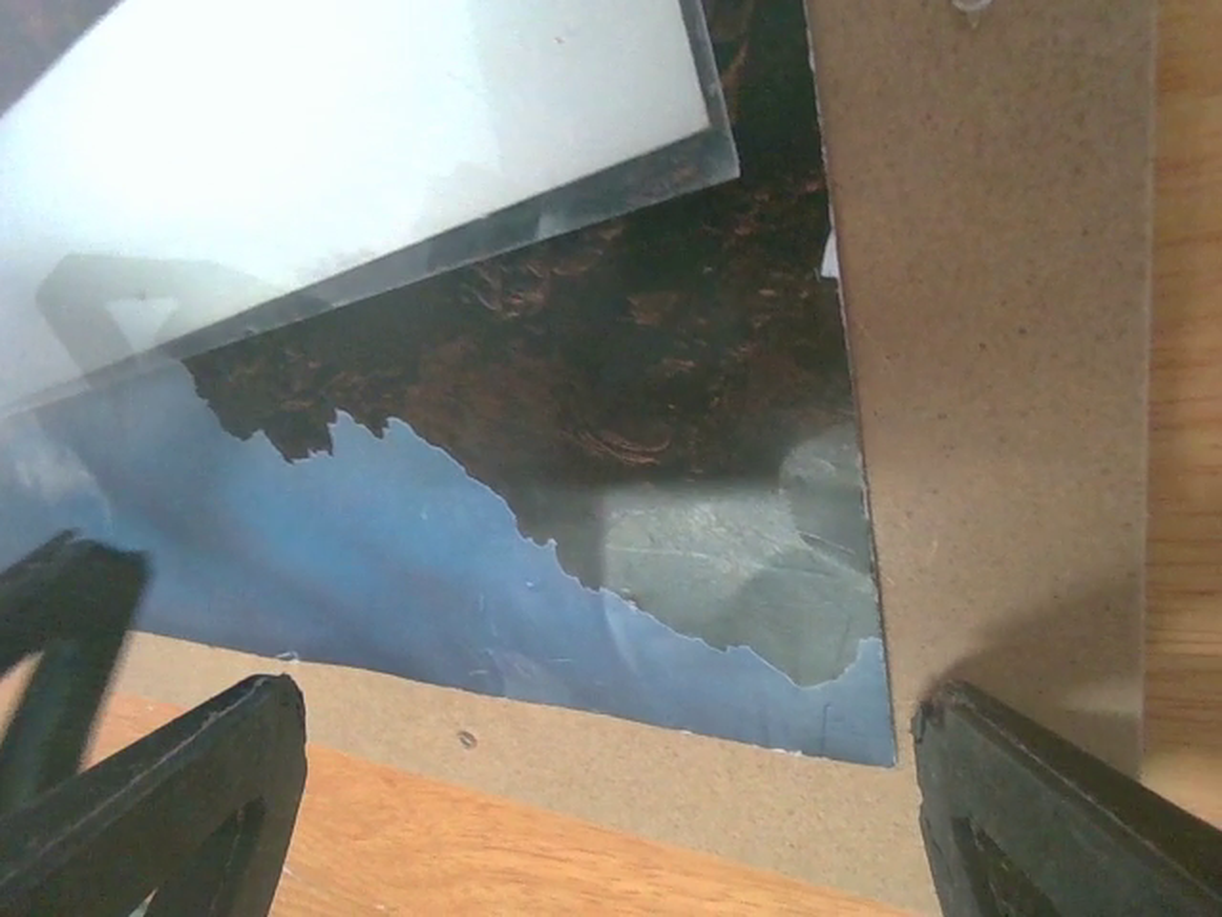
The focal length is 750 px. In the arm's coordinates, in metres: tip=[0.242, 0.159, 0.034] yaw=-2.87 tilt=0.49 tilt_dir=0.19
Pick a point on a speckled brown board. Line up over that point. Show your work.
Speckled brown board: at (990, 144)
Where the gripper would land: (683, 621)
Error right in the image ≈ 0.030 m
Error up in the image ≈ 0.067 m
Image right, in the arm's axes = (cos(yaw), sin(yaw)) = (cos(-2.87), sin(-2.87)) = (-0.963, -0.268)
Image up, in the arm's axes = (-sin(yaw), cos(yaw)) = (0.268, -0.963)
Move = error right × image right + error up × image up = 0.030 × (-0.963, -0.268) + 0.067 × (0.268, -0.963) = (-0.011, -0.073) m
Target = tip + move = (0.242, 0.159) + (-0.011, -0.073) = (0.231, 0.086) m
Distance to move = √((-0.011)² + (-0.073)²) = 0.074 m
Lined up to begin with (within 0.02 m)? 0.074 ≥ 0.02, so no
